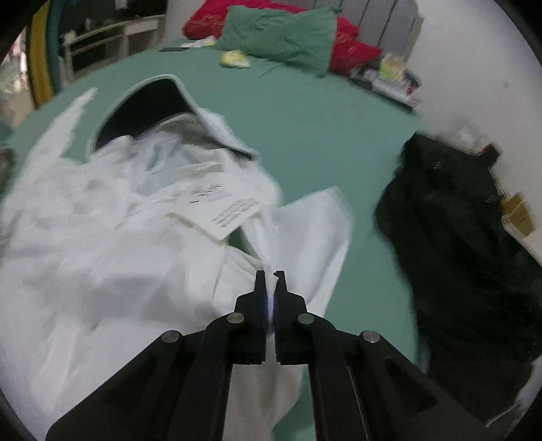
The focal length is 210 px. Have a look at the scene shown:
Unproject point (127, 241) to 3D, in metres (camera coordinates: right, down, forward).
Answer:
(-0.118, 0.013, 0.143)

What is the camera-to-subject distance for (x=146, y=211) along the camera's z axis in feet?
0.529

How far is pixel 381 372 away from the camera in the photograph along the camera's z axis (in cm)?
4.6

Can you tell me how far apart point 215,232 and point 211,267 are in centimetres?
2.7

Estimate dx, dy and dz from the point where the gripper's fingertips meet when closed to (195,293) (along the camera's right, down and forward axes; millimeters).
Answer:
(-52, 10, 1)

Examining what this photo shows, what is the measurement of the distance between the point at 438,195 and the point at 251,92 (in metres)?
0.460

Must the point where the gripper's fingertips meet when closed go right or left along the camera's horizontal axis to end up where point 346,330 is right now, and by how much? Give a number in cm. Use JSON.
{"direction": "right", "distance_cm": 7.9}

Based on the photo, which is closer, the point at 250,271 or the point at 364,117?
the point at 250,271

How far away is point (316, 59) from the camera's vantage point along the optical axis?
63.2cm

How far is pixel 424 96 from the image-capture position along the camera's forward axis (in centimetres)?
107.8

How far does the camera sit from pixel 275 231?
17.5 centimetres

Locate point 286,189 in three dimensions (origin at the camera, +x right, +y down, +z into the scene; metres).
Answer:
(0.022, -0.047, 0.277)

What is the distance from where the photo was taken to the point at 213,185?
18.0 centimetres

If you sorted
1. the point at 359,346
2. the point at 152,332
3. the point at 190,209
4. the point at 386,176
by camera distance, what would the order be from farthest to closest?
1. the point at 386,176
2. the point at 190,209
3. the point at 152,332
4. the point at 359,346

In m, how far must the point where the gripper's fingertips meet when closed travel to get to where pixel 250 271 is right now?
0.025

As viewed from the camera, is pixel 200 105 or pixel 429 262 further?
pixel 200 105

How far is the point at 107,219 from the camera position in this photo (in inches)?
6.02

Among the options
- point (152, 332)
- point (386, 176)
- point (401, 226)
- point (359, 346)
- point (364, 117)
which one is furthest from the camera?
point (364, 117)

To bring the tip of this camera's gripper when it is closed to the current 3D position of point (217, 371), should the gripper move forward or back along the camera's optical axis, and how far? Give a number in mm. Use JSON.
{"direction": "back", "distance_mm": 79}

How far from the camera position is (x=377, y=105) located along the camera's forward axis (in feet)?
2.088

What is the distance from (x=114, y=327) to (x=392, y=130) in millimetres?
742

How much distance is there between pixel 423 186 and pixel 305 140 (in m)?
0.221

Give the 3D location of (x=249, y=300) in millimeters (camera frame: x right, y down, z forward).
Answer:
(-9, 35, 93)

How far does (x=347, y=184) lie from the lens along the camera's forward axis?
311 millimetres

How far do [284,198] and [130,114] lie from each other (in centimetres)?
24.5

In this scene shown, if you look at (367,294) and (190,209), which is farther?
(367,294)

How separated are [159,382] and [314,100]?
24.09 inches
